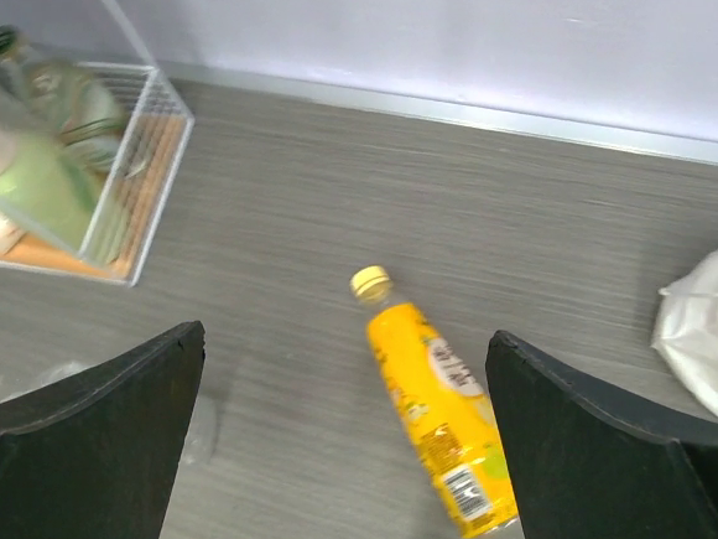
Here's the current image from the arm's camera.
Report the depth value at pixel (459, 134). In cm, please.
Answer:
48.4 cm
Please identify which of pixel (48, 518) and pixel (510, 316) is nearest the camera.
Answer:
pixel (48, 518)
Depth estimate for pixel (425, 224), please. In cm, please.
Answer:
45.6 cm
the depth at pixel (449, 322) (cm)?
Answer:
42.2 cm
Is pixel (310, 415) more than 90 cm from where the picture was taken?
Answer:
no
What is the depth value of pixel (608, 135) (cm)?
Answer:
46.5 cm
